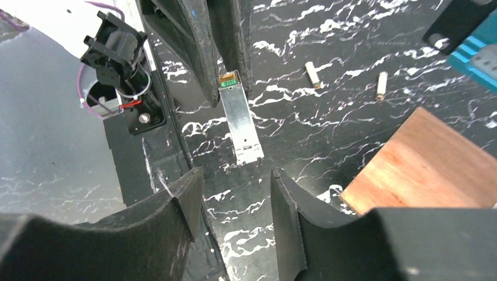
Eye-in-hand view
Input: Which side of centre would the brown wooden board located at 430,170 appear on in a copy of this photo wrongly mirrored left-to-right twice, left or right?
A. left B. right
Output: B
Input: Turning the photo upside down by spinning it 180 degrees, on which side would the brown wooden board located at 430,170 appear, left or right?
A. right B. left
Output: B
